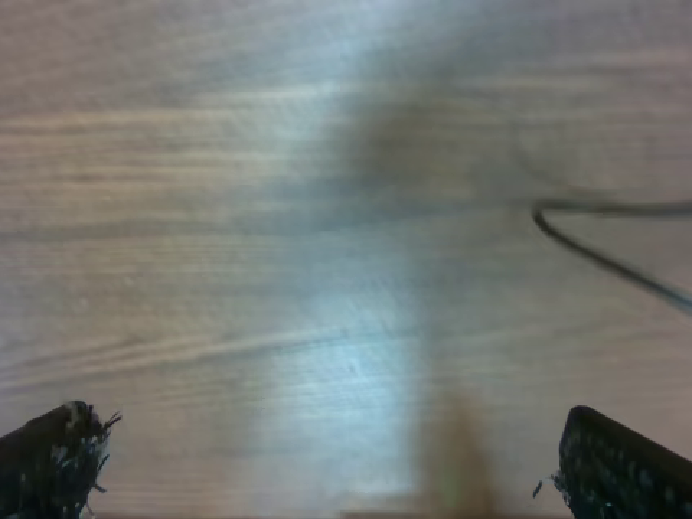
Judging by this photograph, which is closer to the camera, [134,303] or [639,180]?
[639,180]

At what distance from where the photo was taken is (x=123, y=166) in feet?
0.97

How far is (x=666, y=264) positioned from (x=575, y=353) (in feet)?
0.26

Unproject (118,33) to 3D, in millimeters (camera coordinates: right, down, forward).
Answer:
(-130, -130, 263)

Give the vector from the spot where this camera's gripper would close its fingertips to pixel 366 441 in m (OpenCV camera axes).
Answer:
(0.019, 0.111, 0.277)

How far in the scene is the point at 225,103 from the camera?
274 millimetres

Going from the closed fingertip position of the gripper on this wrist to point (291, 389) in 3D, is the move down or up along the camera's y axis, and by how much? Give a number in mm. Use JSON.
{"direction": "down", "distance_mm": 66}

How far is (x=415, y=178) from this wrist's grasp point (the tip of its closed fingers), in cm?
21.0

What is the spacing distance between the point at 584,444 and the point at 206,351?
11.89 inches

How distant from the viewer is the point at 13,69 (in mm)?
276

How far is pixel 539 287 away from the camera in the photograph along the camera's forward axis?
11.96 inches

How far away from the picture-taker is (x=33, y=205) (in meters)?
0.31

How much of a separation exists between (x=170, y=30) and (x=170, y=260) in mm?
145

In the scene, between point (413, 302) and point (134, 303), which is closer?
point (413, 302)

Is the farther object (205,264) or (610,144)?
(205,264)

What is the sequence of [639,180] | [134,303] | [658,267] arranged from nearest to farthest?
[639,180]
[658,267]
[134,303]

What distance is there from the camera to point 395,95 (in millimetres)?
264

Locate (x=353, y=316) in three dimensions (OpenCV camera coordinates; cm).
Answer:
(0.5, 4.0, 32.6)

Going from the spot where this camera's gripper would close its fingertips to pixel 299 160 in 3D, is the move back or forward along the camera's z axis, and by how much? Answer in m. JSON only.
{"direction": "forward", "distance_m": 0.189}

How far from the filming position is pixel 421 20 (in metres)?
0.25

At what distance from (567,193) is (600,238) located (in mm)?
37

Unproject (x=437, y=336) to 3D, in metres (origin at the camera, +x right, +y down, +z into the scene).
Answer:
(0.063, 0.054, 0.326)

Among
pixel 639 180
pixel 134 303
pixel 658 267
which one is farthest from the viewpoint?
pixel 134 303

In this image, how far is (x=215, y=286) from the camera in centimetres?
32.6

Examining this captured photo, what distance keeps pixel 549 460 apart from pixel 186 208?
32.9 cm

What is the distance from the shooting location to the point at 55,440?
7.8cm

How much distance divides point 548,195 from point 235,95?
19.4cm
